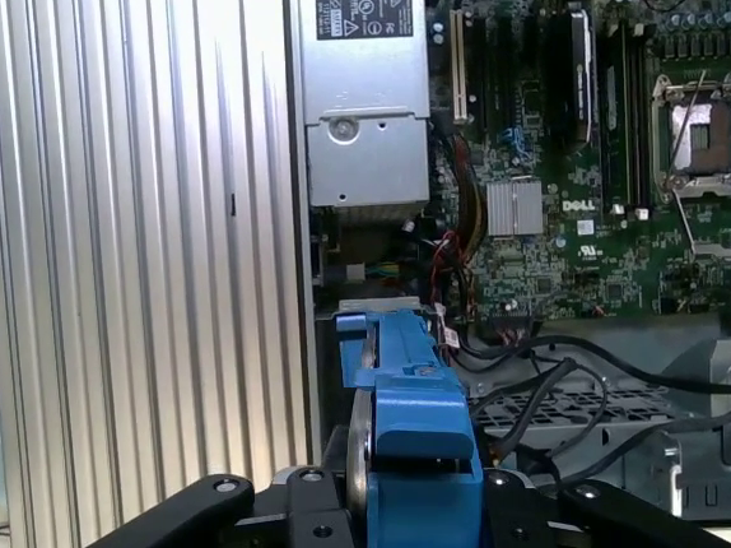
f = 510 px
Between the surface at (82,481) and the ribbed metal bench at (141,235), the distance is 22.1 cm.
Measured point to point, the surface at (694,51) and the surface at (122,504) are 60.9 cm apart.
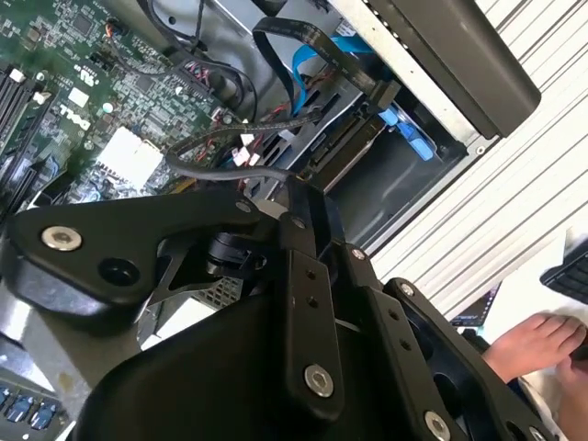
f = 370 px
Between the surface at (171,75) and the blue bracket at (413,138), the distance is 21.4 cm.
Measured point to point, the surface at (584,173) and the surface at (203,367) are 48.4 cm apart.
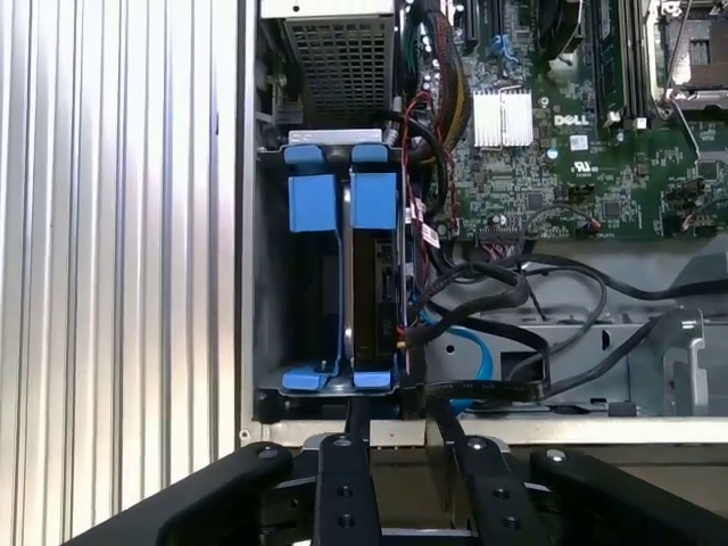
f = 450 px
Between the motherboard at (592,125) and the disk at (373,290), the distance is 25.3 cm.
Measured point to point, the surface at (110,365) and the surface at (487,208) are 32.4 cm apart.
